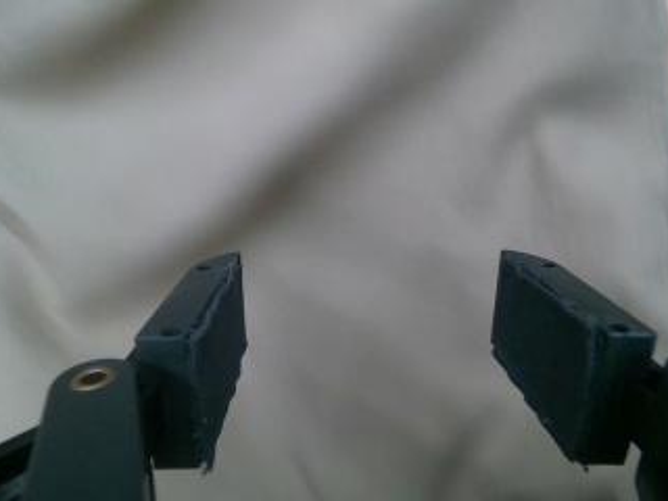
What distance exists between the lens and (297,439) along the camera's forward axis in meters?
0.132

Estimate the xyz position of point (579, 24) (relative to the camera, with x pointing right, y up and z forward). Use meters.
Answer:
(0.109, 0.101, 0.201)

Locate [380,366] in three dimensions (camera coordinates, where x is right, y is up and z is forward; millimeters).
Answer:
(15, -36, 141)

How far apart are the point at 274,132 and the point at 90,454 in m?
0.135

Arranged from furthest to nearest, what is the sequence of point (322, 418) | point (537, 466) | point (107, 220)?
point (107, 220) → point (322, 418) → point (537, 466)

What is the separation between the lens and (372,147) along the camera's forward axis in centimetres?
16.9

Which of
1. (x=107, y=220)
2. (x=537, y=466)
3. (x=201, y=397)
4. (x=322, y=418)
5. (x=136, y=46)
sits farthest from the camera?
(x=136, y=46)

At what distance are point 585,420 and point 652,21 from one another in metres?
0.214

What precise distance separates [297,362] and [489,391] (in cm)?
5.7

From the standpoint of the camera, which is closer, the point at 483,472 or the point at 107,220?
the point at 483,472

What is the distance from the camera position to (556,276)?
8.7 cm

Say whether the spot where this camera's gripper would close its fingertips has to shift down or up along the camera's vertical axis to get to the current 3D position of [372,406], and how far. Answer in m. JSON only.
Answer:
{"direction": "down", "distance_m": 0.038}

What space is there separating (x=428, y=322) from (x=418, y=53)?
11.3 cm

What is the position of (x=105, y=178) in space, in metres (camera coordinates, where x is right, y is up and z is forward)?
(-0.083, 0.026, 0.163)

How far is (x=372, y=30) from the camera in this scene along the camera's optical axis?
19.1 centimetres

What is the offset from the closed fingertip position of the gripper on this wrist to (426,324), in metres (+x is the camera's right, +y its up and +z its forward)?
(0.022, -0.015, 0.033)

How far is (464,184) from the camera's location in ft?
0.543

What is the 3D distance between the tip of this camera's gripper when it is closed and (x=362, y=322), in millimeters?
36

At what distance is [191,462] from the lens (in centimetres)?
7.0

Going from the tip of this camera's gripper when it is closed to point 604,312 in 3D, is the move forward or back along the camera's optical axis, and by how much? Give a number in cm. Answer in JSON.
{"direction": "back", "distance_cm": 3.9}

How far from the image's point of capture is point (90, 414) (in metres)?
0.058

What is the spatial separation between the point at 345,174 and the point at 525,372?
3.85 inches

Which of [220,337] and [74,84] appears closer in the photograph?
[220,337]

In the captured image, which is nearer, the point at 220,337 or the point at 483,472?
the point at 220,337

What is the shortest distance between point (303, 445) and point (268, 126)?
0.111 metres

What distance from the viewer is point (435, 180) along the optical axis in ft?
0.543

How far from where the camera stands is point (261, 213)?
0.159m
